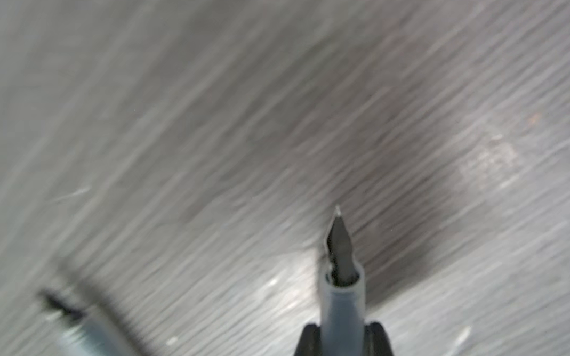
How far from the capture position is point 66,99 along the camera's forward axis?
9.9 cm

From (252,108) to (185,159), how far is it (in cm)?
2.3

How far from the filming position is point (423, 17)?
2.74 inches

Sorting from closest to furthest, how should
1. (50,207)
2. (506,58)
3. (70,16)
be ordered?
(506,58) < (70,16) < (50,207)

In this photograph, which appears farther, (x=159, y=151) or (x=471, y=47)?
(x=159, y=151)

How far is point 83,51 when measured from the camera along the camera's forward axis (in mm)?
92

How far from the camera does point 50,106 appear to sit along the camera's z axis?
0.332 feet

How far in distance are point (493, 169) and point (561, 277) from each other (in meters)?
0.036

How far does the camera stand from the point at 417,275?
0.097m

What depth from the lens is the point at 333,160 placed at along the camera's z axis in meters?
0.089

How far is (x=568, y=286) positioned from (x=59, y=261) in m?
0.148

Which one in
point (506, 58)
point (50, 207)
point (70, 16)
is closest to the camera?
point (506, 58)

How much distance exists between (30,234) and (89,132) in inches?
1.63

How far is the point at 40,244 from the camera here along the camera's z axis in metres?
0.124

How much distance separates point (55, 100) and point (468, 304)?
0.121 meters

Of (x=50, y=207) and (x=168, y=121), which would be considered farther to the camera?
(x=50, y=207)

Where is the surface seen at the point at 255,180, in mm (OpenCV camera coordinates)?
(-7, 0, 97)

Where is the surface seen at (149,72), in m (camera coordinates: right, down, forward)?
(-0.032, -0.024, 0.091)

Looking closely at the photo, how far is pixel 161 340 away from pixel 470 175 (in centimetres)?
10.8

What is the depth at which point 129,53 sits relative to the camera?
0.090 metres

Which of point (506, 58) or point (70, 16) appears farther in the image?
point (70, 16)

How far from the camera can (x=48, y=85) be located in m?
0.099

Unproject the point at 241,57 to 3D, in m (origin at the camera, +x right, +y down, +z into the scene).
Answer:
(-0.010, -0.026, 0.083)
